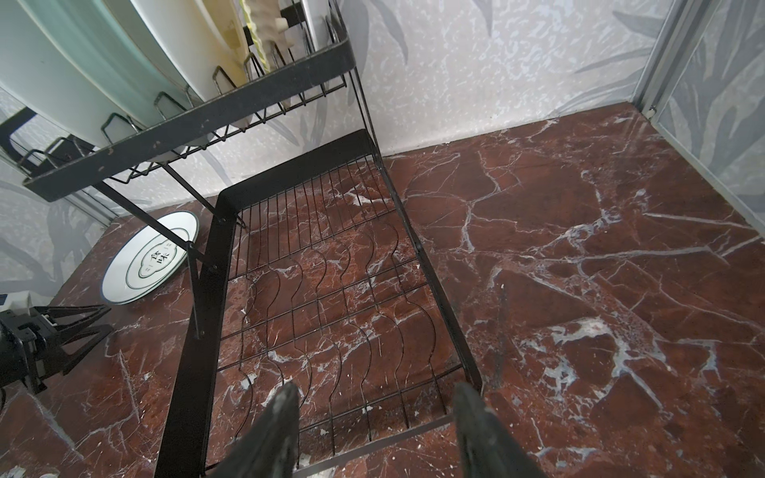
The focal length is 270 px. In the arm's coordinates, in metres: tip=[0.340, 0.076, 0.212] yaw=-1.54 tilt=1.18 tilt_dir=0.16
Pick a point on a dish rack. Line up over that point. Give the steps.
Dish rack: pixel (320, 296)
Where the gripper would land: (439, 450)
Gap right in the image ≈ -0.142 m
Gap up in the image ≈ 0.165 m
Image right, in the arm's axes = (cos(yaw), sin(yaw)) = (cos(-1.54), sin(-1.54)) = (0.031, -1.000)
Image up, in the arm's axes = (-sin(yaw), cos(yaw)) = (1.000, 0.031)
Move = gap right * image right + gap up * image up = -0.142 * (0.031, -1.000) + 0.165 * (1.000, 0.031) = (0.161, 0.147) m
Target = tip + move = (0.340, 0.076) + (0.161, 0.147) = (0.501, 0.223) m
Distance to move = sqrt(0.161^2 + 0.147^2) = 0.218 m
Lined up already (within 0.02 m)? 0.218 >= 0.02, so no
